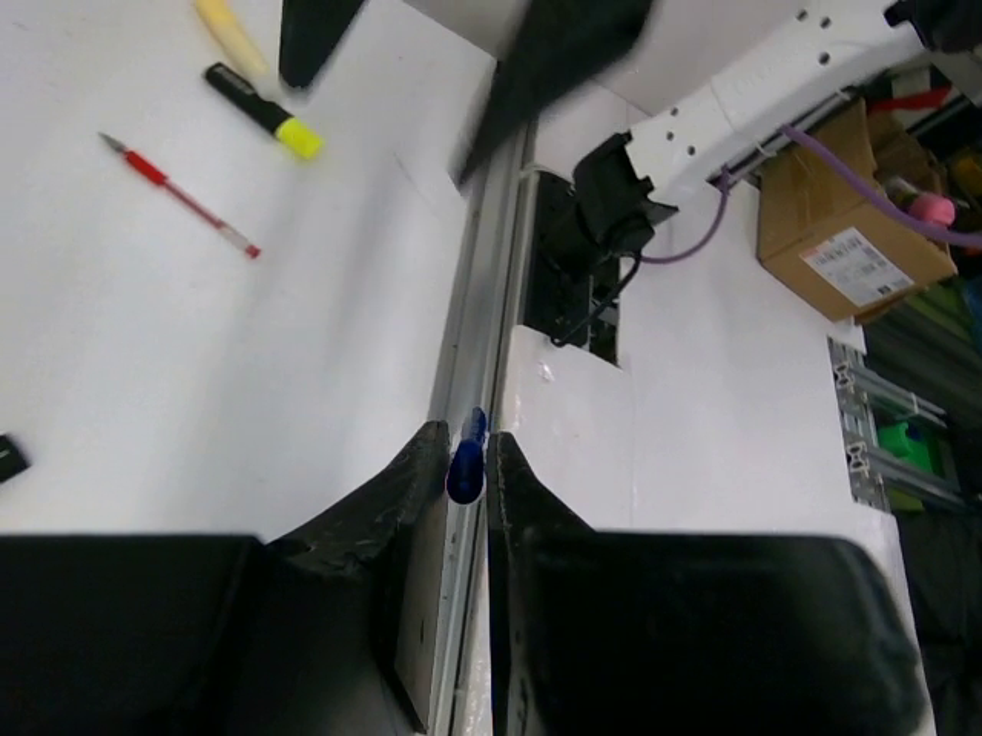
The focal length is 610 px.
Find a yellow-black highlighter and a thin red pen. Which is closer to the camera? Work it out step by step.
Yellow-black highlighter: at (233, 88), depth ≈ 49.3 cm
Thin red pen: at (131, 157), depth ≈ 43.7 cm
Comparison: 43.7 < 49.3
Closer to the camera: thin red pen
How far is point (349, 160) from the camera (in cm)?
54.2
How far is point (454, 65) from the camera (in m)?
0.661
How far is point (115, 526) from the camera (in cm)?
35.9
